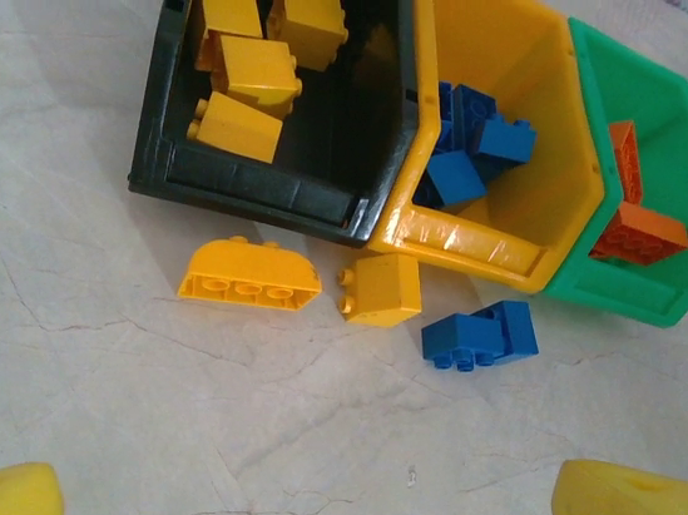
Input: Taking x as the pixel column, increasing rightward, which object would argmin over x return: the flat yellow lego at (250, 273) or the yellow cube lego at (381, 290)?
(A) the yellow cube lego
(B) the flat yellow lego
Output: (B) the flat yellow lego
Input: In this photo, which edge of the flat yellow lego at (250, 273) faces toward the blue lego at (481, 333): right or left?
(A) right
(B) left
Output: (A) right
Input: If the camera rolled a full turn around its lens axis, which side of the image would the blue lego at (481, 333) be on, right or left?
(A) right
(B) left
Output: (A) right
